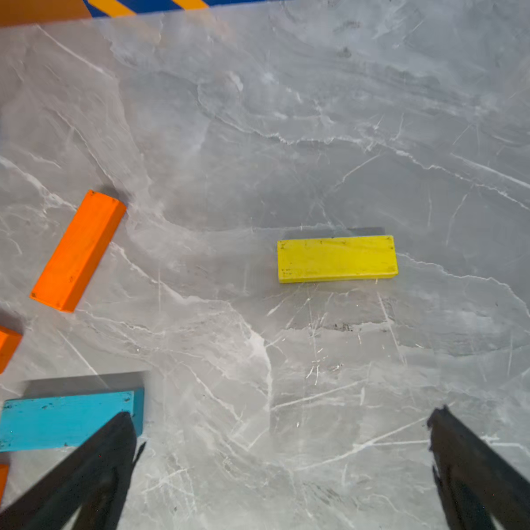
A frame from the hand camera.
Operator: How far to the left or right of where the gripper is pointing is the lone yellow block at (337, 257)?
Robot: right 3.9 centimetres
Operator: The lone yellow block at (337, 257): still ahead of the fingertips after they advance 9 centimetres in the direction they face?
Robot: yes
